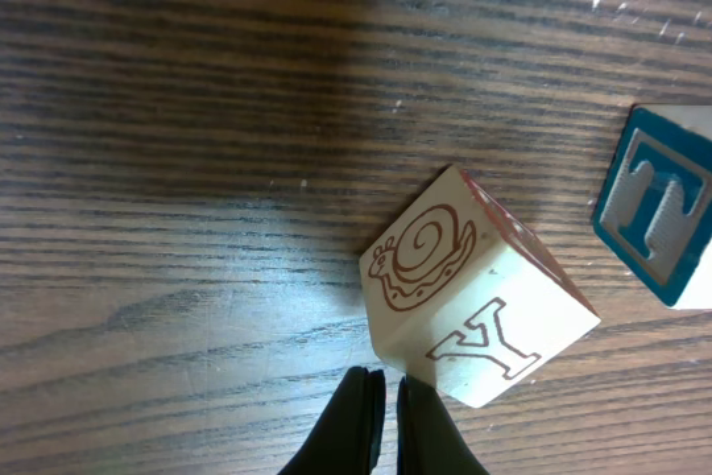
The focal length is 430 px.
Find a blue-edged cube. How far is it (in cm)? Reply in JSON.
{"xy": [695, 215], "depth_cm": 7.2}
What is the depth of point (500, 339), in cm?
7.9
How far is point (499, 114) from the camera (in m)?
0.085
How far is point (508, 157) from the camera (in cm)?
9.0
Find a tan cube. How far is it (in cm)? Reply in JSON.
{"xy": [477, 309], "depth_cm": 7.5}
